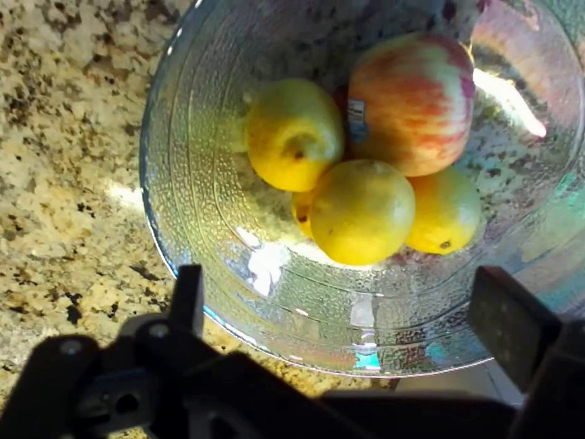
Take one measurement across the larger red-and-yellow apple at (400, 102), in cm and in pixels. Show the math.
Actual size ≈ 6.6 cm
Edge pixels: (348, 99), (472, 108)
Size in pixels = √((472 - 348)² + (108 - 99)²) = 124 px
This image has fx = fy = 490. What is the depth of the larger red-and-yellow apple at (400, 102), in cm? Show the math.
Distance = focal length × actual size / size in pixels = 490 × 6.6 / 124 = 26.1 cm
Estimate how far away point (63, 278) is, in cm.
43.4
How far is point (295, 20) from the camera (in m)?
0.31
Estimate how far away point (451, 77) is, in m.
0.26
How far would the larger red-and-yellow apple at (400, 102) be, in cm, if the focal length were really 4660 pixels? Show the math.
Distance = focal length × actual size / size in pixels = 4660 × 6.6 / 124 = 248.0 cm
